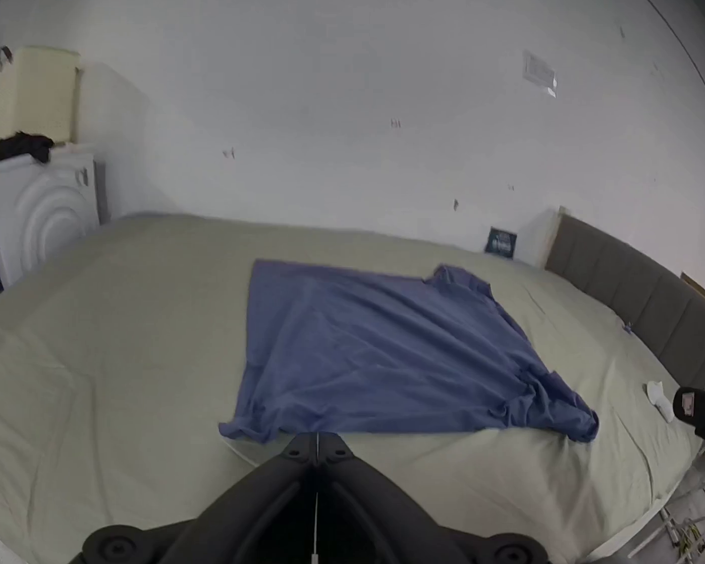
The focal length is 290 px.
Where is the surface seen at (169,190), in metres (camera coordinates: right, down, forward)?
(-0.773, -0.422, 1.035)

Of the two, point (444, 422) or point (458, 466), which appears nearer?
point (458, 466)

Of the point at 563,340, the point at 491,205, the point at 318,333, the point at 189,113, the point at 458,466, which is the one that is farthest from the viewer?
the point at 491,205

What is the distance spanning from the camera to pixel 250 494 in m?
0.06

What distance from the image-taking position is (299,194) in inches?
44.26

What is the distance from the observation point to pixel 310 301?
518 mm

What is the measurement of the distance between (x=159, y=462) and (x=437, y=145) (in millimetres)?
1301

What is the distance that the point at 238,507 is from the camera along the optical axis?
5.3 cm

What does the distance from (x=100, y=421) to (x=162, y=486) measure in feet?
0.40

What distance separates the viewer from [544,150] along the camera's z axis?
44.53 inches

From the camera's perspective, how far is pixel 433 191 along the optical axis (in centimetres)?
118.4

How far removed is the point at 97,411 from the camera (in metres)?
0.23

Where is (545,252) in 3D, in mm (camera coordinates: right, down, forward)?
(1021, -181, 1310)

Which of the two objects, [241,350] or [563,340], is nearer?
[241,350]

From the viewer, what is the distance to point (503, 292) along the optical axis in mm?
820

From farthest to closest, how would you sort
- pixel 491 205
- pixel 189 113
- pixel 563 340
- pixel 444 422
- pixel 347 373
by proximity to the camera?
1. pixel 491 205
2. pixel 189 113
3. pixel 563 340
4. pixel 347 373
5. pixel 444 422

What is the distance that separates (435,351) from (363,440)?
0.708ft

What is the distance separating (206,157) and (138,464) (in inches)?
44.95

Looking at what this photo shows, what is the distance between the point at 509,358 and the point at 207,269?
0.66m

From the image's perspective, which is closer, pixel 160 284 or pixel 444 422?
pixel 444 422

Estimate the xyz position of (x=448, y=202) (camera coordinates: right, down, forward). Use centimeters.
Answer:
(42.6, -35.9, 120.9)

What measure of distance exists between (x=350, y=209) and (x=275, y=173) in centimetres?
34.1

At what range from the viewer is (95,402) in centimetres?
23.5
